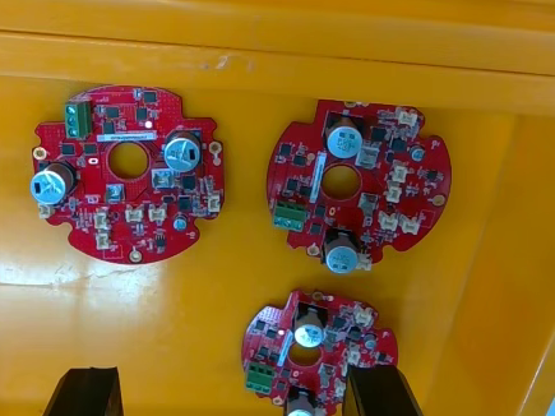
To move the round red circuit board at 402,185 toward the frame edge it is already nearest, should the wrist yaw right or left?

left

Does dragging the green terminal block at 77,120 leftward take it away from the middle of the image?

yes

